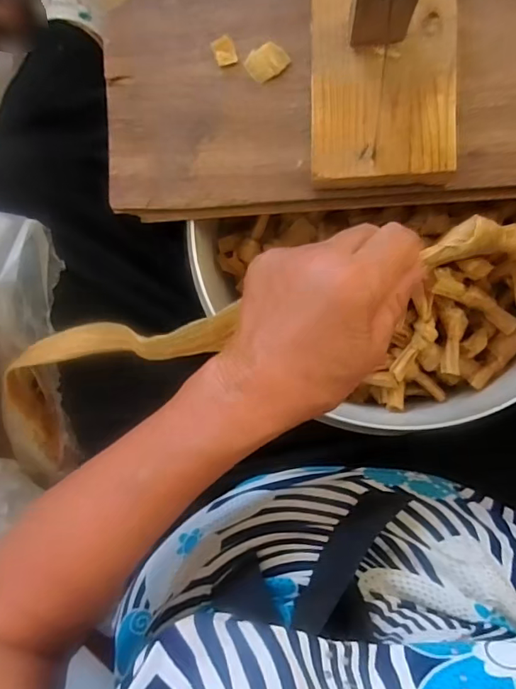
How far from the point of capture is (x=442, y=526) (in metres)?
0.28

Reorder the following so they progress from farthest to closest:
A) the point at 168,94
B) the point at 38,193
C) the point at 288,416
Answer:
the point at 38,193 > the point at 168,94 > the point at 288,416

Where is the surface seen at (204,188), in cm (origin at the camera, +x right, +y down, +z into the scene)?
(-3.7, -10.8, 34.6)

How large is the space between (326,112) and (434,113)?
0.218ft

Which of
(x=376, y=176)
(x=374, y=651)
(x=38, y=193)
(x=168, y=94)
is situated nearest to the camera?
(x=374, y=651)

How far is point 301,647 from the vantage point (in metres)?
0.19

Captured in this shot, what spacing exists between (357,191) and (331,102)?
57mm

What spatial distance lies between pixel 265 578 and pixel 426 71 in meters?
0.31

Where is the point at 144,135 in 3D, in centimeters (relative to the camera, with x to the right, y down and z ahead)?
(-7.9, -14.6, 34.9)

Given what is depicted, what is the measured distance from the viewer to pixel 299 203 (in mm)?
346

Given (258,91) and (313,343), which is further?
(258,91)

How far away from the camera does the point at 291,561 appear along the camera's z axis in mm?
270

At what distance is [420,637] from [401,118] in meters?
0.29

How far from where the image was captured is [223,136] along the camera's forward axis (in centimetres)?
34.3

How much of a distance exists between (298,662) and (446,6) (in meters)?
0.36

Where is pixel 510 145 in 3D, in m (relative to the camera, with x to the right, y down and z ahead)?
(0.162, -0.128, 0.322)

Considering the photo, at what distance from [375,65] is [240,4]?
0.350ft

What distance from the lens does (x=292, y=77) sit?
1.114 feet

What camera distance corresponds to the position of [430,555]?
0.865 feet

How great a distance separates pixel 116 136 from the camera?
13.84 inches

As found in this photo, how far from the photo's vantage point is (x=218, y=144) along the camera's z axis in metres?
0.34

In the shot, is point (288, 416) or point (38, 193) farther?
point (38, 193)

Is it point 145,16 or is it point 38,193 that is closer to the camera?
point 145,16
